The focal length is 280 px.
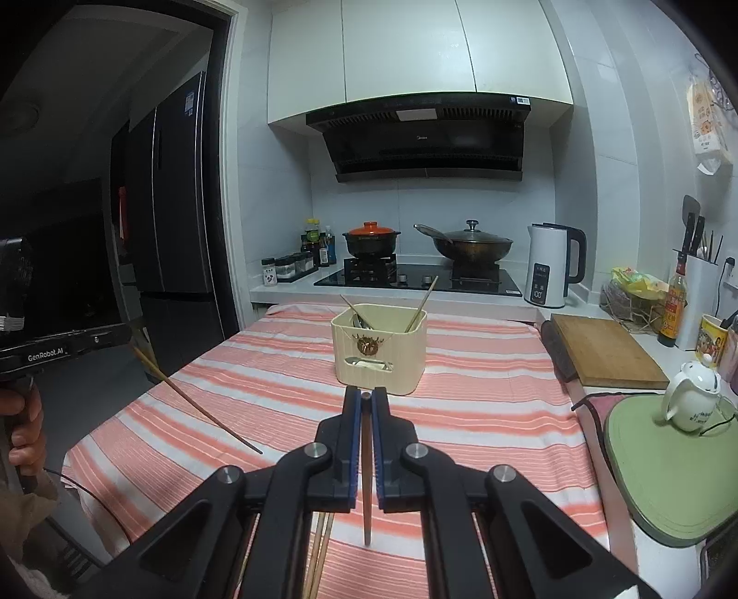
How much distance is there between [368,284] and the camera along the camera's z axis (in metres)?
1.035

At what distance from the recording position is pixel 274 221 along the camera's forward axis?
1.172 m

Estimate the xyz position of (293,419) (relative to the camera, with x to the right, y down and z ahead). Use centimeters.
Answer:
(-12.0, 17.1, 45.3)

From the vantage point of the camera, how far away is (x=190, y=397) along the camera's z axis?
501 mm

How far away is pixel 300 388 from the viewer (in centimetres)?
53.6

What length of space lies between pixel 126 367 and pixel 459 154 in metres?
3.168

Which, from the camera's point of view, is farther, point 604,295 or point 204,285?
point 204,285

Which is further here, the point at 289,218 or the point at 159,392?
the point at 289,218

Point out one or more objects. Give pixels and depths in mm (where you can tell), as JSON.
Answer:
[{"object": "cream utensil box", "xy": [377, 350], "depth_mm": 489}, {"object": "kettle", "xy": [550, 265], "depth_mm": 675}, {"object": "wooden cutting board", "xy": [604, 350], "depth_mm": 416}, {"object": "dark fridge", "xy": [171, 208], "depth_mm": 1023}, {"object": "white teapot", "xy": [691, 396]}, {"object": "green mat", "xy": [668, 475]}]

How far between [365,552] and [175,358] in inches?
63.58

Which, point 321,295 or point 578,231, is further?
point 321,295

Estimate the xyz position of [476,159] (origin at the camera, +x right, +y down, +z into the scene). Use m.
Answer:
(0.494, -0.698, 1.031)

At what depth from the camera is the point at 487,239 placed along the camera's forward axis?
0.912m

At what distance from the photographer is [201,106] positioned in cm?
77.8

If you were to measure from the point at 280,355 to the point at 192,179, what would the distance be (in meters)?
0.880

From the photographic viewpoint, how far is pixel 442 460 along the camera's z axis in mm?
67

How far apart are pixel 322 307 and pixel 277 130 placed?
2.934ft

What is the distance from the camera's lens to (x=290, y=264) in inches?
45.77
